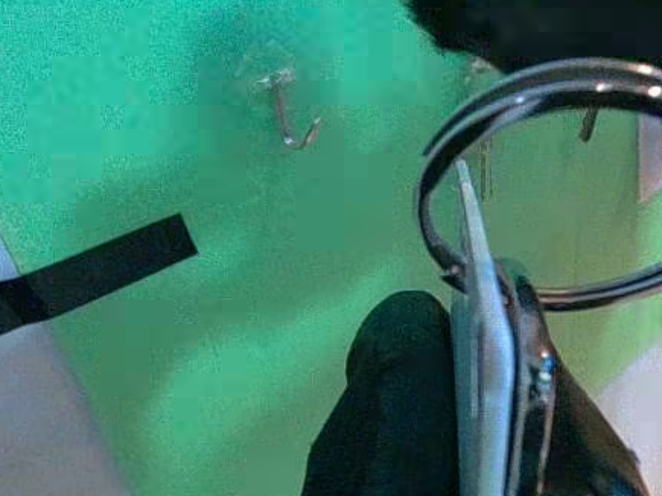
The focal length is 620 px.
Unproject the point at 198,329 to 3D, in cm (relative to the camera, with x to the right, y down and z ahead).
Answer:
(-5.2, 3.3, 25.1)

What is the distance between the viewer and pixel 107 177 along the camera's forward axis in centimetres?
21.3

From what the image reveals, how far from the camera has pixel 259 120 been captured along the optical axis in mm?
233

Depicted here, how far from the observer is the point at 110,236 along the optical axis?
0.220 metres

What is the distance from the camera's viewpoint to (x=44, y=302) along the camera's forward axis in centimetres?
21.6

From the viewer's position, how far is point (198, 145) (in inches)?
8.85

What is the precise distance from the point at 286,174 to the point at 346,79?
44 mm

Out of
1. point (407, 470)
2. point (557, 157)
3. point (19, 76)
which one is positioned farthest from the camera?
point (557, 157)

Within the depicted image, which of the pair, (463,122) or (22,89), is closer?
(463,122)

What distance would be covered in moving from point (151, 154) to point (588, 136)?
25.3 centimetres

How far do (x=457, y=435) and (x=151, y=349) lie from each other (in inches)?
7.82

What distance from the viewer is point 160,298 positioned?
0.238 m

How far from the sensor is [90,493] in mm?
252

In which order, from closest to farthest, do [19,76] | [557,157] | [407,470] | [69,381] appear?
[407,470] → [19,76] → [69,381] → [557,157]

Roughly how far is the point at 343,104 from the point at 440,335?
0.189 m

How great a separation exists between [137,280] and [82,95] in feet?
0.219

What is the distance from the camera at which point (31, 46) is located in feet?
0.617

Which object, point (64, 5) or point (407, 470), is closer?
point (407, 470)

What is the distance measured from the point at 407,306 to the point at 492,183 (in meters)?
0.246

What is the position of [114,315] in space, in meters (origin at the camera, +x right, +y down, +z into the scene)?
(-0.078, 0.025, 0.231)

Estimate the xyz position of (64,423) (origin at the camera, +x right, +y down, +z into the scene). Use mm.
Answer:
(-98, 65, 235)

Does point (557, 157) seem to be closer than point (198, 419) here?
No

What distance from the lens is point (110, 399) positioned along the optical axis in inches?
9.50
